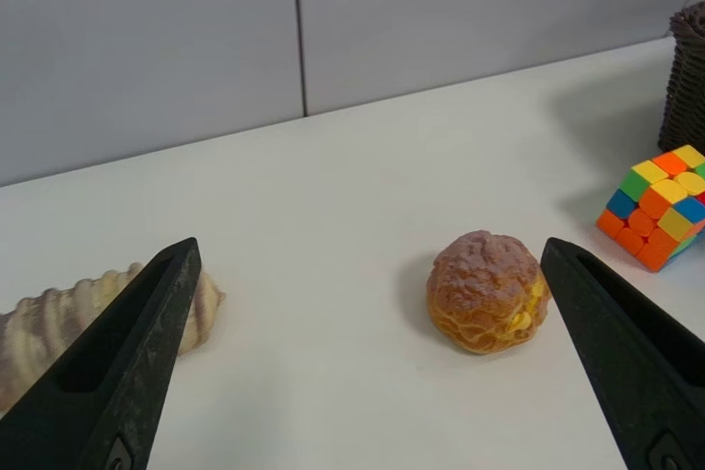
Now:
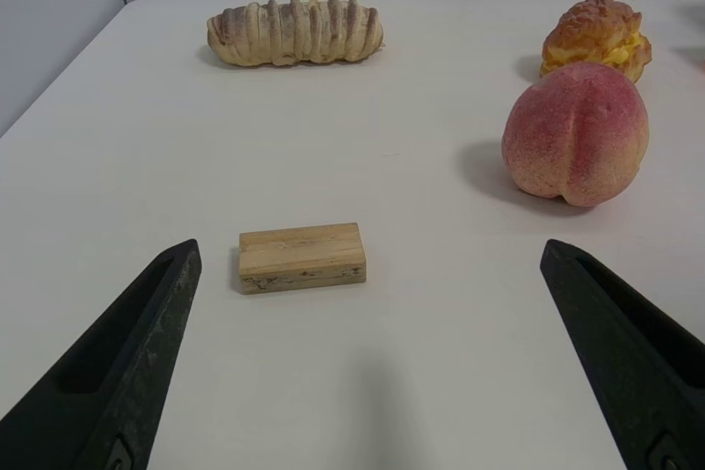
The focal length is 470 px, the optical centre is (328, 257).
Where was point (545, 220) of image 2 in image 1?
out of view
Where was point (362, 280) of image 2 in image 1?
out of view
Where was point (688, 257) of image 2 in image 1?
out of view
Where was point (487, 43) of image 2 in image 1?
[354, 246]
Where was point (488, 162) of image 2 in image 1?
out of view
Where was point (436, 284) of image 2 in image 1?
out of view
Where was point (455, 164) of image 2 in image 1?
out of view
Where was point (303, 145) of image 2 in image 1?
out of view
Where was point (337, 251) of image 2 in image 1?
out of view
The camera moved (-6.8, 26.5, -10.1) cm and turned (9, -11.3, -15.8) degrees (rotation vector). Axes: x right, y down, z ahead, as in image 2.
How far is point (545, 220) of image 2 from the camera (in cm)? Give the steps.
In image 1: out of view, so can't triangulate
Estimated depth ≈ 26.4 cm
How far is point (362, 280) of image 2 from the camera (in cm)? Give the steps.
In image 1: out of view, so can't triangulate
Estimated depth ≈ 23.4 cm
